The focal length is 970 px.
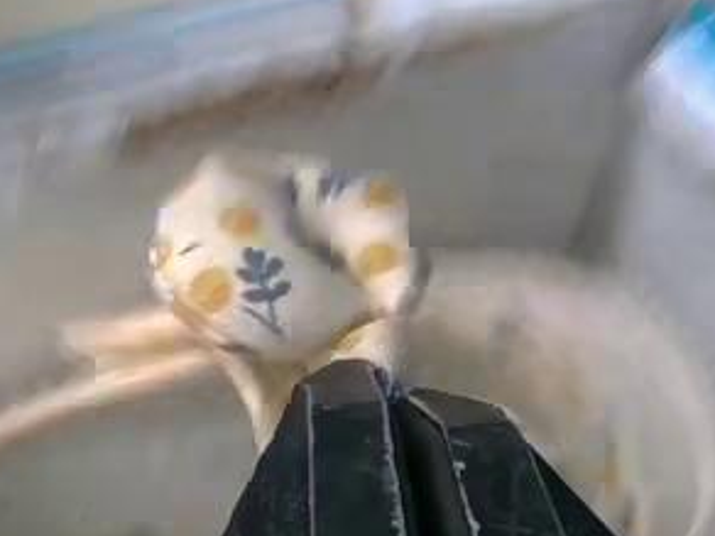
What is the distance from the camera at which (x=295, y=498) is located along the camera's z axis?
71mm

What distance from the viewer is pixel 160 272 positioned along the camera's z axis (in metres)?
0.129

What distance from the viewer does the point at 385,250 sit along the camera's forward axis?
0.126 m

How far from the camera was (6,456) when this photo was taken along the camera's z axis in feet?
0.443

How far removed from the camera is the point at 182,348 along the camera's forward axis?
0.135m

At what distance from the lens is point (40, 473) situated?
14.0 centimetres

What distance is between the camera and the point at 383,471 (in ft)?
0.239
